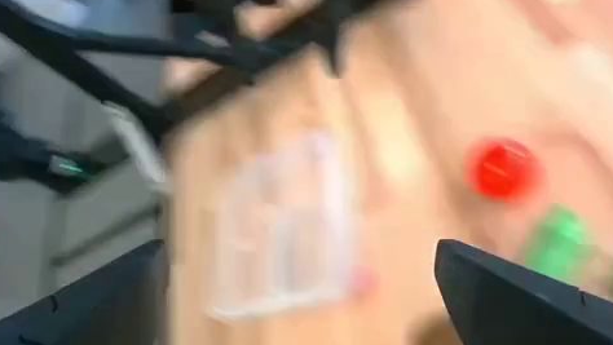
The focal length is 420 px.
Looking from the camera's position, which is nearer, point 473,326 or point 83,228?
point 473,326

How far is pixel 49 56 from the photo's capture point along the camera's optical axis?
0.537 meters

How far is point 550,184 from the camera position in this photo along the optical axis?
0.376 meters

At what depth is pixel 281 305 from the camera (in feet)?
1.465

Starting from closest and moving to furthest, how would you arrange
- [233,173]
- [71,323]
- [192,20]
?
[71,323] < [192,20] < [233,173]

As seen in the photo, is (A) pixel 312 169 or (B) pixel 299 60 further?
(B) pixel 299 60

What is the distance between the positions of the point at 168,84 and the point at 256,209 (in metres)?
0.337

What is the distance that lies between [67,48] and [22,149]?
0.271 m

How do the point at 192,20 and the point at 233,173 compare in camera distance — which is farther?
the point at 233,173

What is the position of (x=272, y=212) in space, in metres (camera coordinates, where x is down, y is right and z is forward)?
(0.049, -0.043, 0.508)

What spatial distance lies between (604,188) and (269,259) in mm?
322

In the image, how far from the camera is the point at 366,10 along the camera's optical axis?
58.4cm

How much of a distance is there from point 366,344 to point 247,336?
0.445 feet

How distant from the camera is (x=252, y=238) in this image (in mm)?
505

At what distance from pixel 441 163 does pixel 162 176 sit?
1.375 feet

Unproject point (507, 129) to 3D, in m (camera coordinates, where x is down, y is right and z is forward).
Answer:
(-0.040, 0.191, 0.416)

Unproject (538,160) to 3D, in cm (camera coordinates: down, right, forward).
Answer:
(-1.0, 20.6, 38.9)

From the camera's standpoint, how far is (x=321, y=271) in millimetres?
442

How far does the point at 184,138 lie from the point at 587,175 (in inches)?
20.71

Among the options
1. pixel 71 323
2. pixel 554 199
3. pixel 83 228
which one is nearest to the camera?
pixel 71 323

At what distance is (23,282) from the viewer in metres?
2.056

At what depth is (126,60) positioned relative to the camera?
0.652m

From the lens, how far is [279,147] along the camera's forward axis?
550mm
